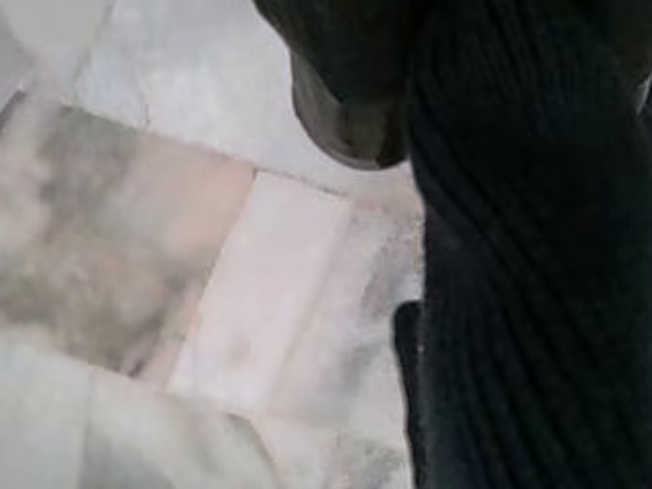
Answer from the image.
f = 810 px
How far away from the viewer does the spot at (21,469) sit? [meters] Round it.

about 1.08 m

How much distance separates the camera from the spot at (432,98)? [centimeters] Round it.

about 6 cm

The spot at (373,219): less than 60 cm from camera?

nope

